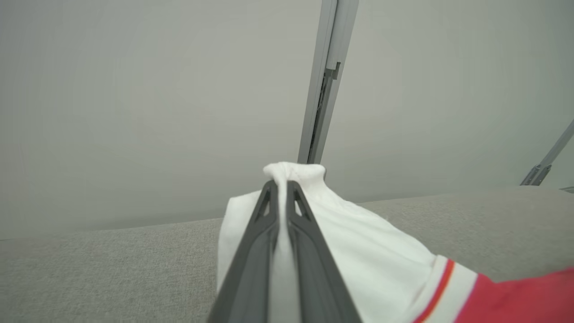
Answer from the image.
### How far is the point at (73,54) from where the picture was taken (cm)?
~35.4 centimetres

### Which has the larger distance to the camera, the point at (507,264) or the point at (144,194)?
The point at (144,194)

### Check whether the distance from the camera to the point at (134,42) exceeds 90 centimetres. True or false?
False

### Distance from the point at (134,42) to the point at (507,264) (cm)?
~61.8 centimetres

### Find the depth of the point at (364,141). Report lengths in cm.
~60.8 centimetres

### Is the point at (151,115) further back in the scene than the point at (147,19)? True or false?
True

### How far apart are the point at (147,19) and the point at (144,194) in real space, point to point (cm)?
~38.3 centimetres

